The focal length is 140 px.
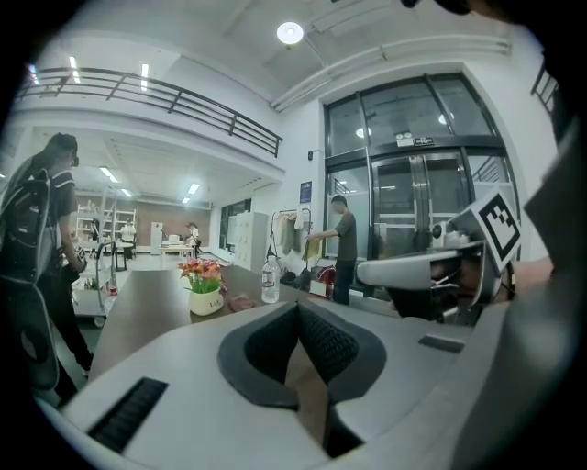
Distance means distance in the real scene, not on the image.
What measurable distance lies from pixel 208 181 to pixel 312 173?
3.152 meters

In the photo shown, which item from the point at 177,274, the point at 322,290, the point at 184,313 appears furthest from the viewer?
the point at 322,290

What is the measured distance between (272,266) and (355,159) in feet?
8.821

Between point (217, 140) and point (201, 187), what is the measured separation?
2019mm

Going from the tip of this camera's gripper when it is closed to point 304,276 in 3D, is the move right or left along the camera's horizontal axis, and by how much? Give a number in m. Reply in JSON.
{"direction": "right", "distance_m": 0.162}

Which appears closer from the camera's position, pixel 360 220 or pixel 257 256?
pixel 360 220

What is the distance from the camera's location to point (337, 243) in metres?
2.628

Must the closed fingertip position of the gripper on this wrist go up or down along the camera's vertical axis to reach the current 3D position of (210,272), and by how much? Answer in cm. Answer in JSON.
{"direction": "down", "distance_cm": 7.4}

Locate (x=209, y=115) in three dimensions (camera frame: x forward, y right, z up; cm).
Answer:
(193.7, -165.8, 229.0)

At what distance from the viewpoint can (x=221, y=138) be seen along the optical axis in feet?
6.504

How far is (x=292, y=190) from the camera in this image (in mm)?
3031

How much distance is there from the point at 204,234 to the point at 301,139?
5611 mm

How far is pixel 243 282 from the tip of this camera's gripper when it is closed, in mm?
748

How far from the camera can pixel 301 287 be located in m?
2.270

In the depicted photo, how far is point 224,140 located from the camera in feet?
6.645

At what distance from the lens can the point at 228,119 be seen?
2.281 m

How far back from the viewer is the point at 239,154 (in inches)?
92.38

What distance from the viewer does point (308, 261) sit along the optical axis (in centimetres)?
242.6

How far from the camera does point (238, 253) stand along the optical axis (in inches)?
140.98

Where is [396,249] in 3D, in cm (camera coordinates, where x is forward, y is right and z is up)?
(192.1, 162.2, -25.7)

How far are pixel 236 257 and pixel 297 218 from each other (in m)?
2.226

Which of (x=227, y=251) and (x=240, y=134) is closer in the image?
(x=240, y=134)

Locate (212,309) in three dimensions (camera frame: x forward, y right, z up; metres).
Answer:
(0.401, -0.286, -0.265)

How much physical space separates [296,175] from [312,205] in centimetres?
85.3

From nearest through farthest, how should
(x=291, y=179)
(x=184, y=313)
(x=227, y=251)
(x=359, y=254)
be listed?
(x=184, y=313) → (x=359, y=254) → (x=291, y=179) → (x=227, y=251)

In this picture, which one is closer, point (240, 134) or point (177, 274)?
point (177, 274)

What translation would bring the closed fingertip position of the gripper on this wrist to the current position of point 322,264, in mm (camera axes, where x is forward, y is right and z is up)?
(2257, 469, -502)
